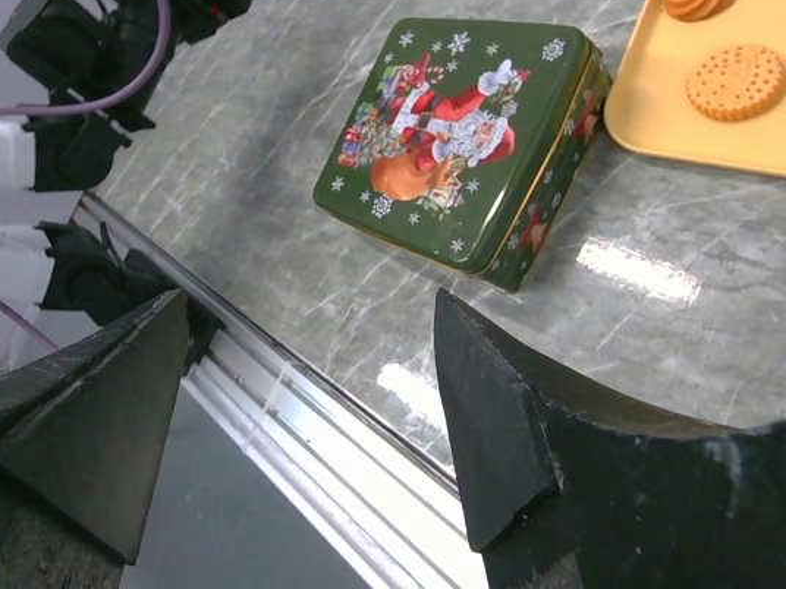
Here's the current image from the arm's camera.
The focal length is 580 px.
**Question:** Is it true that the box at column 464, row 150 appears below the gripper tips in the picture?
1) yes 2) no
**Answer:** 2)

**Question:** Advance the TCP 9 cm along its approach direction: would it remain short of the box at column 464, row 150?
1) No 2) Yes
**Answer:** 2)

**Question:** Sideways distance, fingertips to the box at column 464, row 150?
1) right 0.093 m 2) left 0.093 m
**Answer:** 1)

